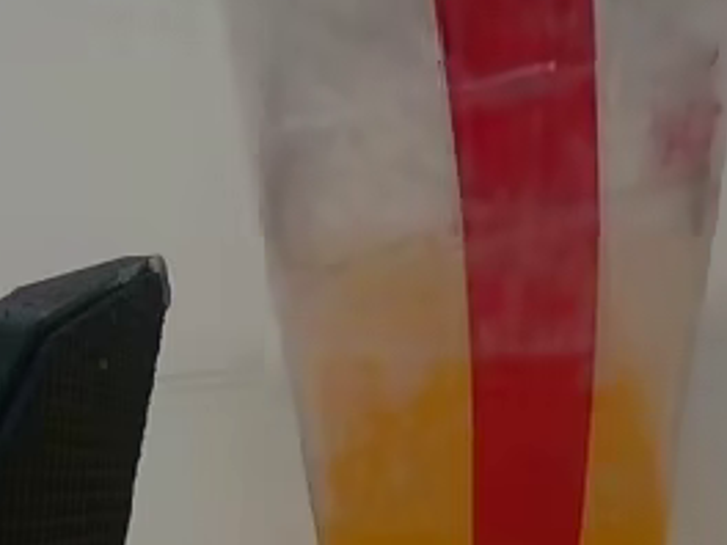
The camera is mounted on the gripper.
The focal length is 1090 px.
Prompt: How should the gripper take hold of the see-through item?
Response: Gently, by its sides, keeping it upright

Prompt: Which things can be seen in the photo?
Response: A translucent container-like object, a dark gripper finger

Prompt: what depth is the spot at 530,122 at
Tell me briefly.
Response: About 0.091 m from the camera.

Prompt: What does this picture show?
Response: A blurry close-up shows a translucent, tapered object with a red vertical stripe and orange-yellow lower part against a pale background, with a dark gripper finger at the left.

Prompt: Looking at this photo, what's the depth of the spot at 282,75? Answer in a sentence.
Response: I'd estimate 0.092 m.

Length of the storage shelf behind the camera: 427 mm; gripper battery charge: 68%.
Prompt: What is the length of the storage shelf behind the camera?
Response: The storage shelf behind the camera is 427 mm long.

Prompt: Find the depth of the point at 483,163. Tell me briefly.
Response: Estimated at 0.093 m.

